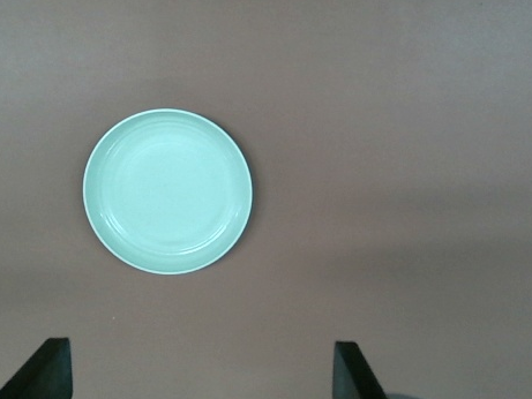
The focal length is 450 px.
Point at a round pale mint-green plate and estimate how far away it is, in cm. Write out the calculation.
Pixel: (167, 178)
Edges: (83, 191), (252, 191)
Apparent size = 252 − 83 = 169 px
Physical size ≈ 19.9 cm
Distance = focal length × physical size / apparent size = 450 × 19.9 / 169 = 53.0 cm
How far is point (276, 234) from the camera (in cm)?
55.7
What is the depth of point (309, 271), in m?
0.56
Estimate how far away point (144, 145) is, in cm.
53.2
